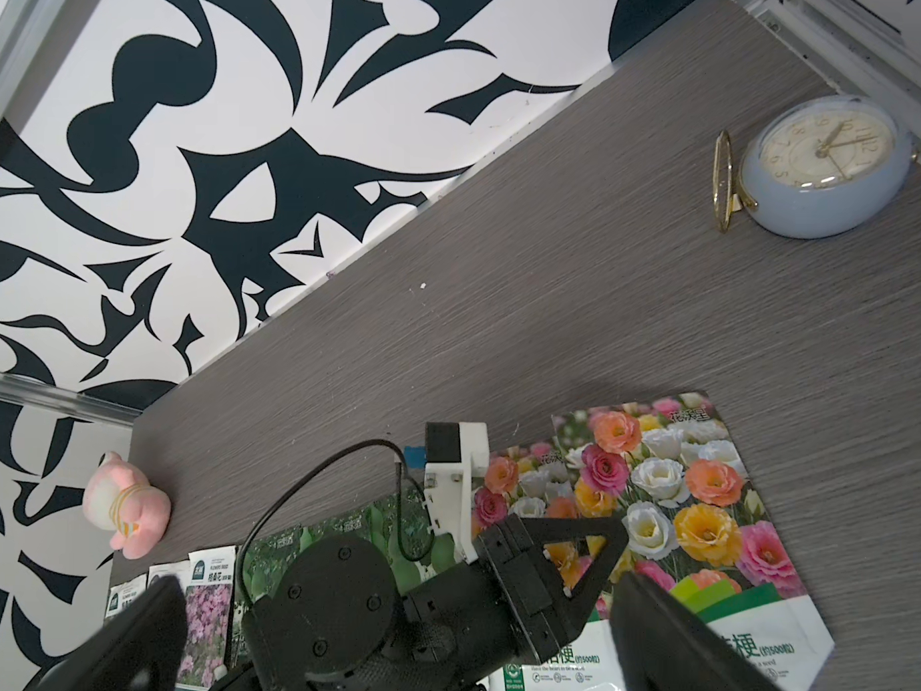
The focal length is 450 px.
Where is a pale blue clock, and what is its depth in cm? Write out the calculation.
Position in the image: (823, 166)
Edges: (790, 109), (832, 235)
Size in the image = √((832 - 790)² + (235 - 109)²) = 133 px
Real size ≈ 8.9 cm
Depth = focal length · real size / size in the image = 450 · 8.9 / 133 = 30.1 cm
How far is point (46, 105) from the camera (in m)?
0.48
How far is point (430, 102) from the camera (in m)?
0.53
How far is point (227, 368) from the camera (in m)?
0.82
